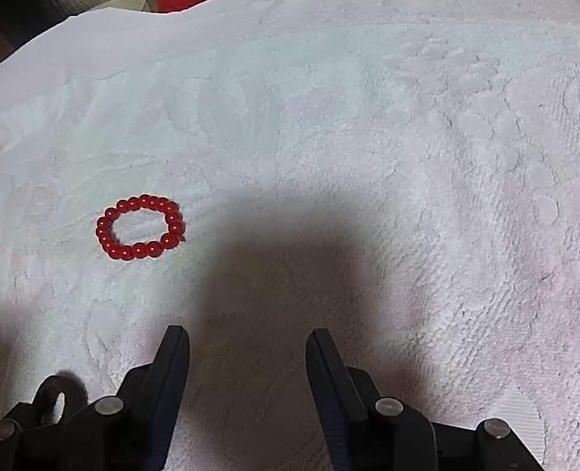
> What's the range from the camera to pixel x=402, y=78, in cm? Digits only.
22.8
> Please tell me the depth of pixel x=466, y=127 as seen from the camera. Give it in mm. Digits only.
195
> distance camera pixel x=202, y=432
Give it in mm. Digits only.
148
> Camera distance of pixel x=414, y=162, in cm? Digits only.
19.3
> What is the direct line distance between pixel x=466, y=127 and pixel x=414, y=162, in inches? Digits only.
1.7
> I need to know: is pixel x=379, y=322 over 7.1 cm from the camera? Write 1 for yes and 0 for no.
1
